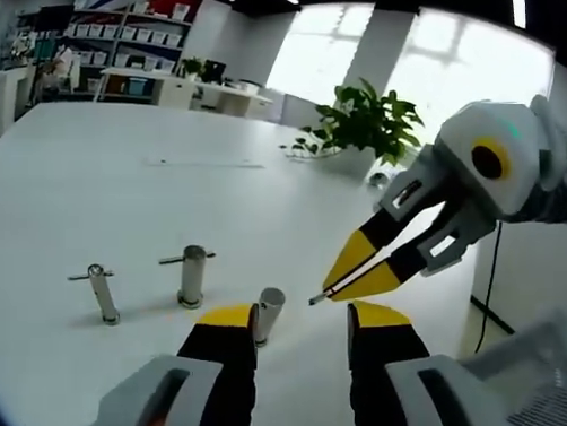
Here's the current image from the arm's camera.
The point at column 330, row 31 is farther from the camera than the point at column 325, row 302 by 268.5 centimetres.
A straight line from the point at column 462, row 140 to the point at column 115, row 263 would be 31.6 centimetres long.
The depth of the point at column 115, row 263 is 20.8 centimetres.
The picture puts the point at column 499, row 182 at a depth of 9.1 centimetres.
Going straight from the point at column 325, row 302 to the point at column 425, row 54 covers 302.1 centimetres.
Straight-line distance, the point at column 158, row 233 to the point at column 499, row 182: 33.5 centimetres.
